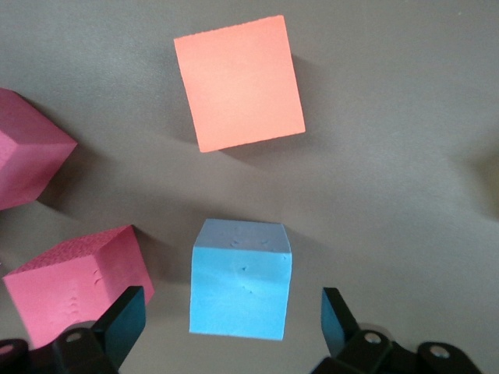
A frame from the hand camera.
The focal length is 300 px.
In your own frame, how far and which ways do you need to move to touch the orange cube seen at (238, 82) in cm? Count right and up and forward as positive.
(+0.3, +12.0, +0.6)
